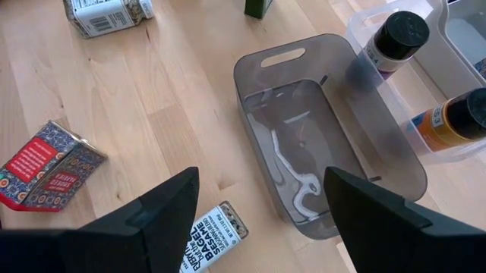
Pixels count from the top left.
- remaining stroke from the jaw tips to the silver-grey jar at (214, 236) (cm): 9.6
- TCP lateral offset to the silver-grey jar at (214, 236) (cm; positive means left): 3.7
- Tool tip up/down in camera frame to the silver-grey jar at (214, 236): down
